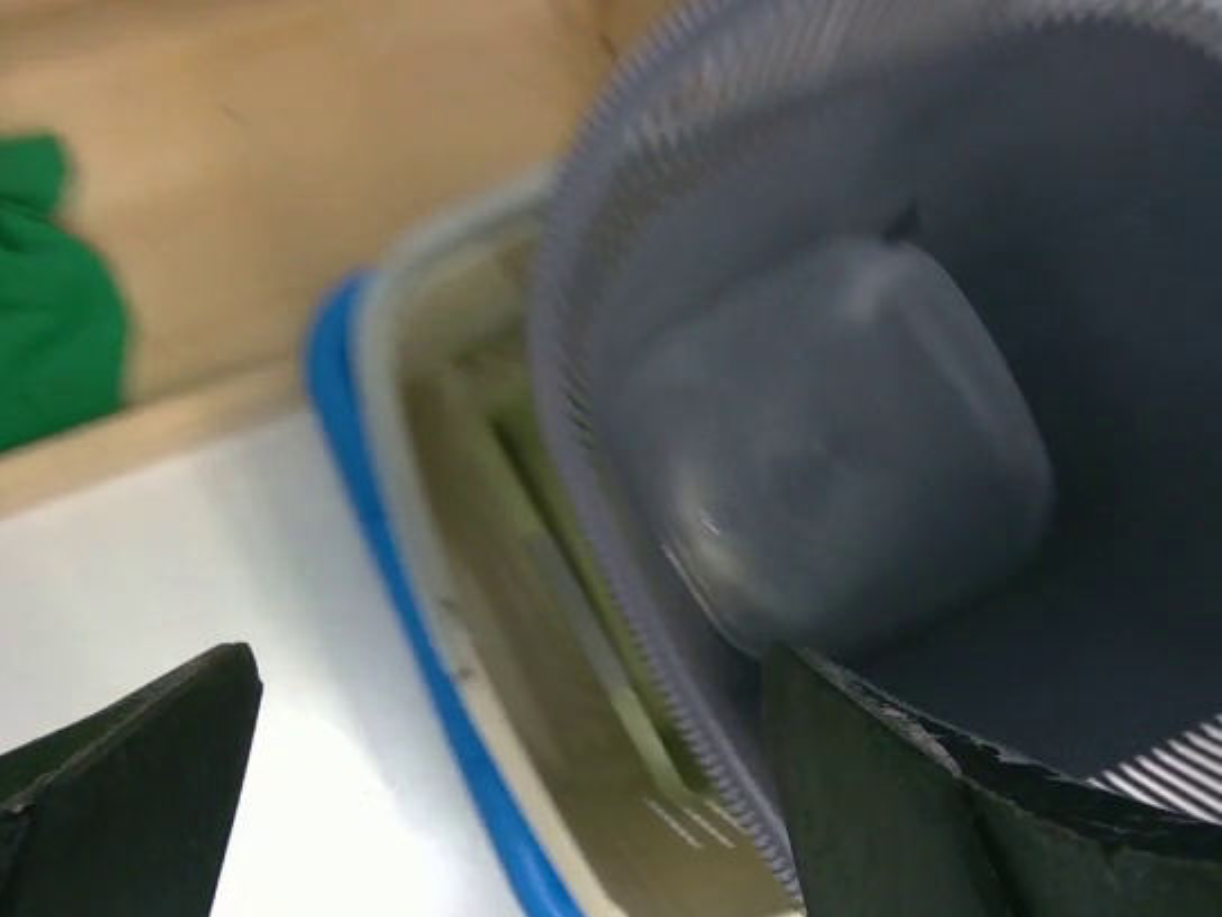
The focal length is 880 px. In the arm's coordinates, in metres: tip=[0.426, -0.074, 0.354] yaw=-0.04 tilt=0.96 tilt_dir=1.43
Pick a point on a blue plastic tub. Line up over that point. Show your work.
Blue plastic tub: at (544, 900)
Going straight down, the gripper lands at: (451, 628)
Gap right in the image ≈ 0.044 m
Gap up in the image ≈ -0.114 m
Image right, in the arm's axes = (cos(yaw), sin(yaw)) = (cos(-0.04), sin(-0.04)) = (0.999, -0.040)
Image up, in the arm's axes = (-sin(yaw), cos(yaw)) = (0.040, 0.999)
Move = gap right × image right + gap up × image up = 0.044 × (0.999, -0.040) + (-0.114) × (0.040, 0.999) = (0.039, -0.116) m
Goal = tip + move = (0.426, -0.074) + (0.039, -0.116) = (0.465, -0.190) m
Distance to move = √(0.039² + (-0.116)²) = 0.122 m
Lined up before the move (within 0.02 m)? 0.122 ≥ 0.02, so no
